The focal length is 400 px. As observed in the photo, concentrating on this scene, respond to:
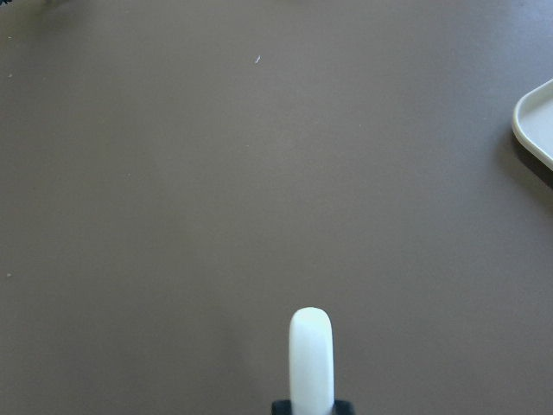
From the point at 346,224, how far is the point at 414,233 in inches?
1.83

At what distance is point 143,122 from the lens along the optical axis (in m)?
0.362

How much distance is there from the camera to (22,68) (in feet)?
1.388

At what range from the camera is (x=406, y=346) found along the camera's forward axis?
0.796 feet

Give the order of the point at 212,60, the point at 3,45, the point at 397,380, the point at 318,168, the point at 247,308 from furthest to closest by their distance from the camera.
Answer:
the point at 3,45 > the point at 212,60 > the point at 318,168 > the point at 247,308 > the point at 397,380

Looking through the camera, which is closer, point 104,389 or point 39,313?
point 104,389

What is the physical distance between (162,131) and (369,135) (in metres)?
0.179

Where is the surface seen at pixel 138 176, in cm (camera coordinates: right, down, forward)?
(-11.5, -2.4, 33.2)

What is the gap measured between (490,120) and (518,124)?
0.025m

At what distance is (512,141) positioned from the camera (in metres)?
0.302

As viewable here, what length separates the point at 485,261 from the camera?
261mm

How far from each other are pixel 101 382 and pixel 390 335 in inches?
7.33

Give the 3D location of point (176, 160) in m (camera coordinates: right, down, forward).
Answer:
(-0.085, -0.038, 0.336)

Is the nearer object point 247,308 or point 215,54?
point 247,308

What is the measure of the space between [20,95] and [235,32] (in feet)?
0.742

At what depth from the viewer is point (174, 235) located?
0.987 ft

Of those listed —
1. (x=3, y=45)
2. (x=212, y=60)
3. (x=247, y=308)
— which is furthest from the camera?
(x=3, y=45)

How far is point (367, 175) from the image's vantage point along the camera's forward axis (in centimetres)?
30.4

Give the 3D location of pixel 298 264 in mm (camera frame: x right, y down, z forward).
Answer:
(15, 40, 277)

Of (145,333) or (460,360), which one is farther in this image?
(145,333)

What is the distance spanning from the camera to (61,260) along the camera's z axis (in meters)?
0.303

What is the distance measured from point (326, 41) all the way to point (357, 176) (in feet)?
0.515

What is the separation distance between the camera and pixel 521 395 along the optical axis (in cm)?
22.2
